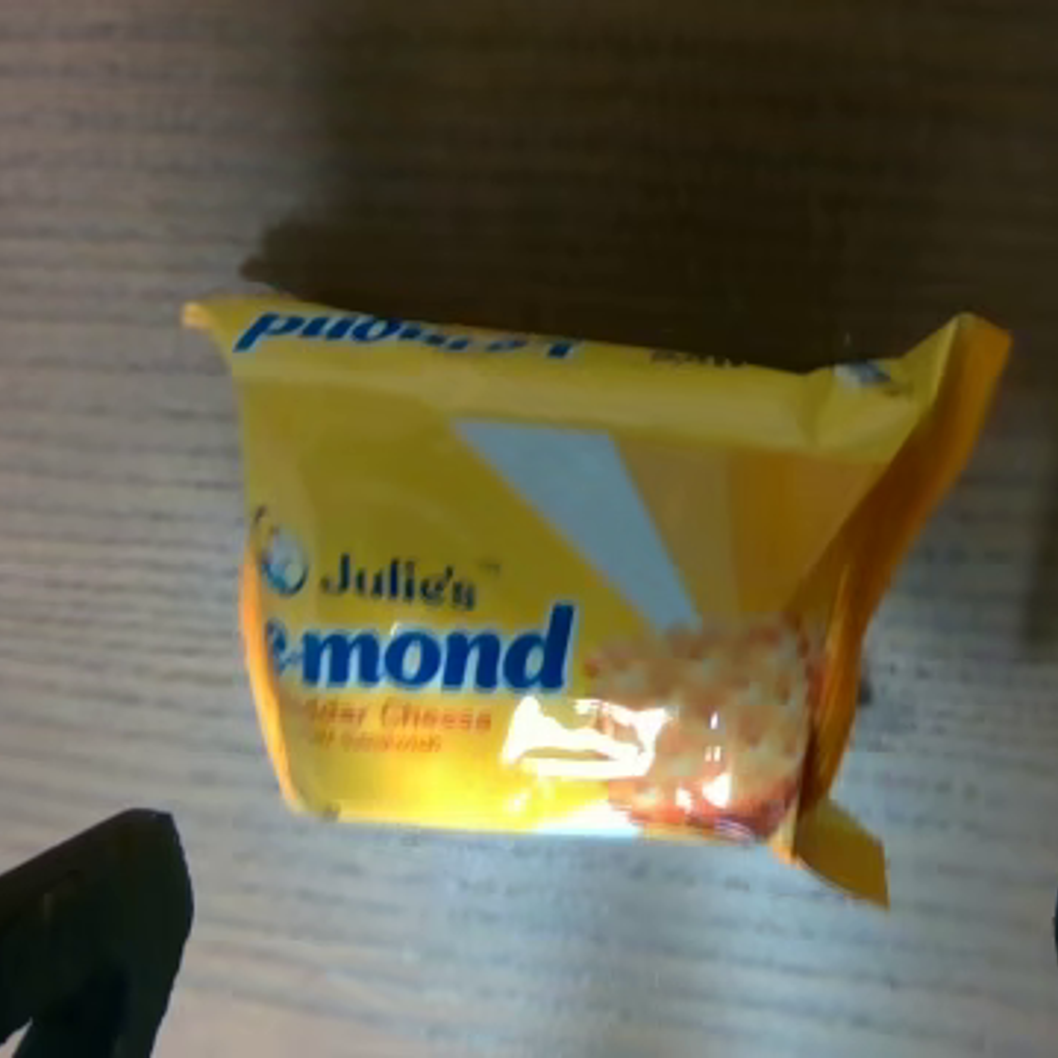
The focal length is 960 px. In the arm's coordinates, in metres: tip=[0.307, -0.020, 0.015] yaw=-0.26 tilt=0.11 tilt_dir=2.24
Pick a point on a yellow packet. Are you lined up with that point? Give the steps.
Yellow packet: at (586, 527)
Spot straight below the gripper: (606, 863)
Gap right in the picture ≈ -0.002 m
Gap up in the picture ≈ 0.036 m
Picture right, in the arm's axes = (cos(yaw), sin(yaw)) = (cos(-0.26), sin(-0.26)) = (0.966, -0.257)
Picture up, in the arm's axes = (-sin(yaw), cos(yaw)) = (0.257, 0.966)
Move = gap right × picture right + gap up × picture up = -0.002 × (0.966, -0.257) + 0.036 × (0.257, 0.966) = (0.007, 0.035) m
Goal = tip + move = (0.307, -0.020) + (0.007, 0.035) = (0.314, 0.015) m
Distance to move = √(0.007² + 0.035²) = 0.036 m
Lined up (within 0.02 m)? 0.036 ≥ 0.02, so no
